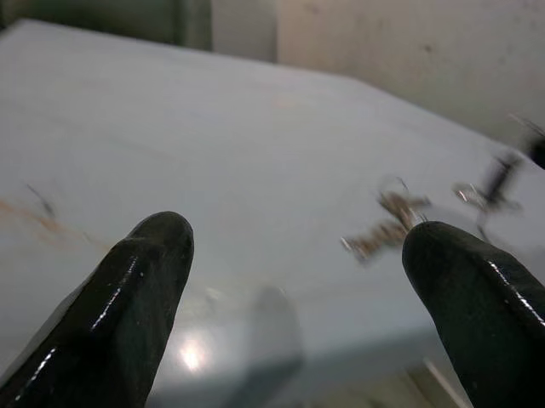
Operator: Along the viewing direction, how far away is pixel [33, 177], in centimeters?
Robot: Close to 21.1 cm.
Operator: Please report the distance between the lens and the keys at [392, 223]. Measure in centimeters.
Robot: It's 25.9 cm away.
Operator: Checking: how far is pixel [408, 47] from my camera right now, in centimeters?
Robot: Close to 97.5 cm.
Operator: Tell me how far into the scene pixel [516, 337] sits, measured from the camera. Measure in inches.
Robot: That's 2.4 in.
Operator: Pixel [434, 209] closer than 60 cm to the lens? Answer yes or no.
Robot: yes
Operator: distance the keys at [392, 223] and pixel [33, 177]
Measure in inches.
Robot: Best guess: 9.5 in.
